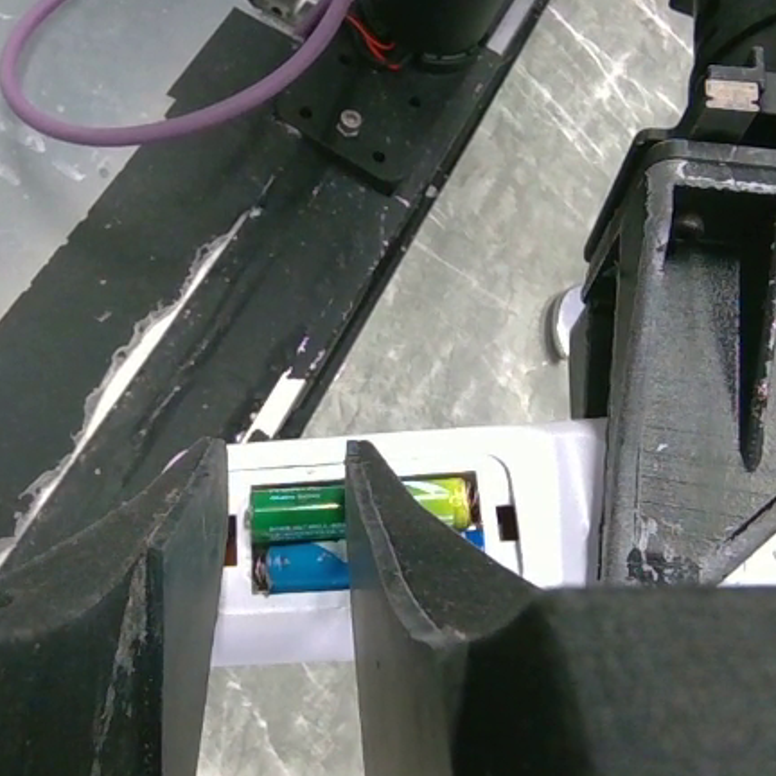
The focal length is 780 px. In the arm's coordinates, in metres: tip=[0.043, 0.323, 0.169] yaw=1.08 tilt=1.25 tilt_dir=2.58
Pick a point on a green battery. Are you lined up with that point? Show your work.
Green battery: pixel (295, 511)
Spot straight below the gripper: (271, 475)
Error right in the picture ≈ 0.004 m
Error up in the picture ≈ -0.008 m
Picture right, in the arm's axes = (cos(yaw), sin(yaw)) = (cos(1.08), sin(1.08)) = (0.471, 0.882)
Picture up, in the arm's axes = (-sin(yaw), cos(yaw)) = (-0.882, 0.471)
Move = error right · picture right + error up · picture up = 0.004 · (0.471, 0.882) + (-0.008) · (-0.882, 0.471) = (0.009, 0.000) m
Goal = tip + move = (0.043, 0.323) + (0.009, 0.000) = (0.052, 0.323) m
Length of the move = √(0.009² + 0.000²) = 0.009 m
Lined up (within 0.02 m)? 0.009 < 0.02, so yes
